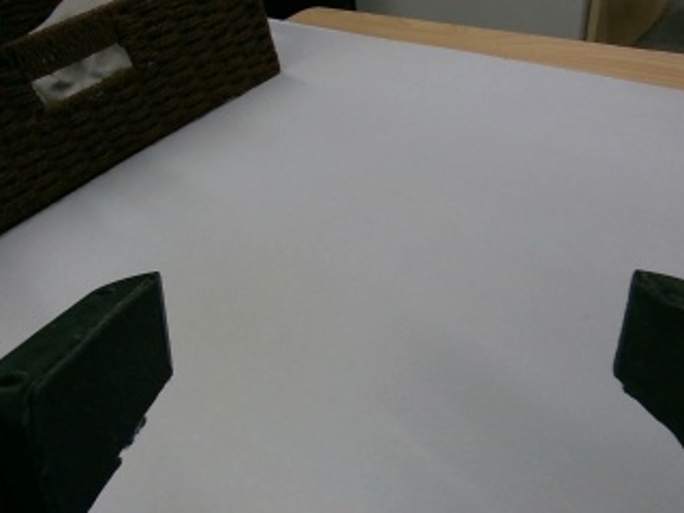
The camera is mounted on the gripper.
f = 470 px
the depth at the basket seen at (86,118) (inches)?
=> 15.7
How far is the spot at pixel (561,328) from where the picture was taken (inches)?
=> 8.8
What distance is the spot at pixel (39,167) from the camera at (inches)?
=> 15.3
